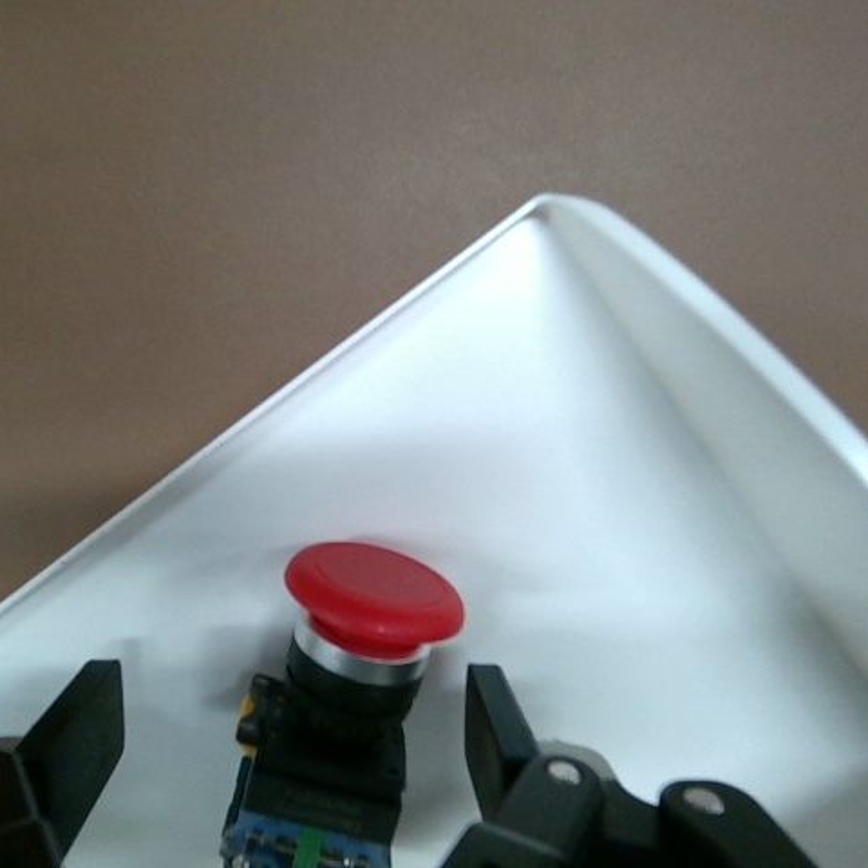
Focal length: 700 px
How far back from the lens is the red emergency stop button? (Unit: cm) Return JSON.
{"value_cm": 14.0}
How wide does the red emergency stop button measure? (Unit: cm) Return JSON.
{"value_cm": 3.7}
